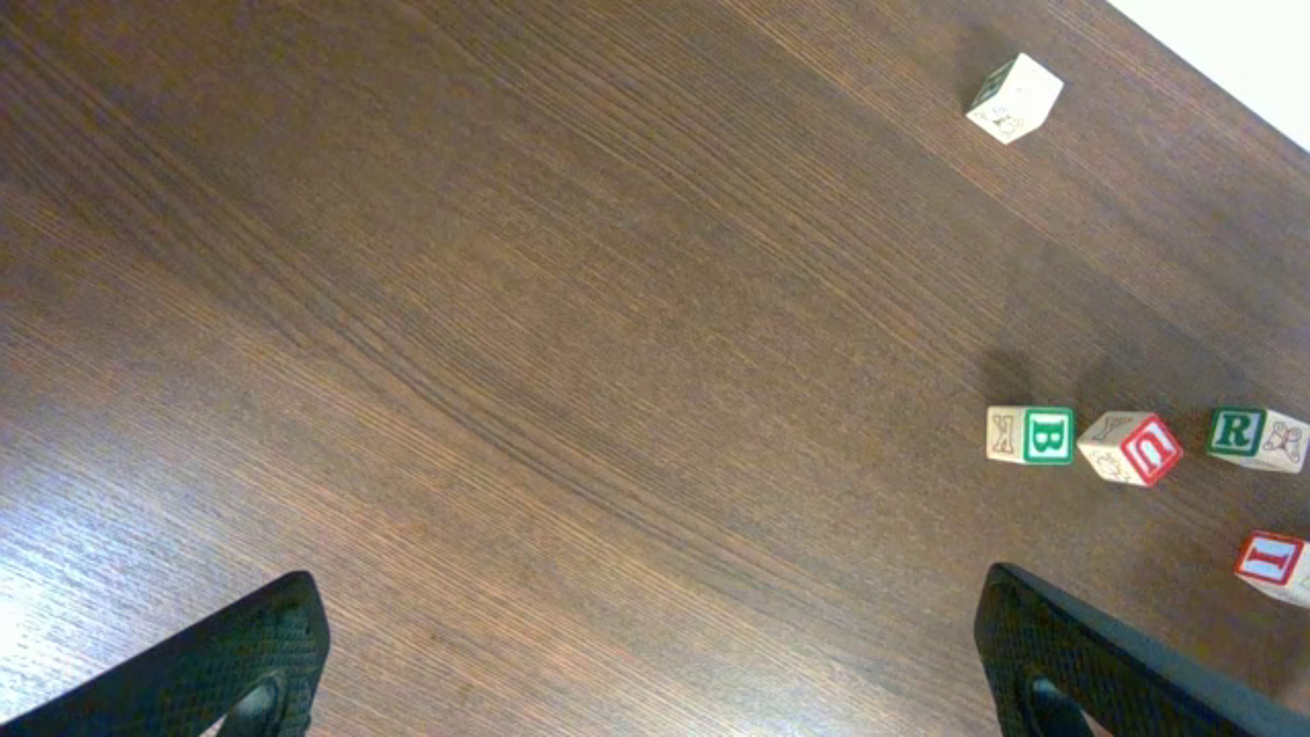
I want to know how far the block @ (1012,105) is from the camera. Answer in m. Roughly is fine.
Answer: 0.36 m
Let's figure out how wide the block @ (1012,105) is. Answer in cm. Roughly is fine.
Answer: 4 cm
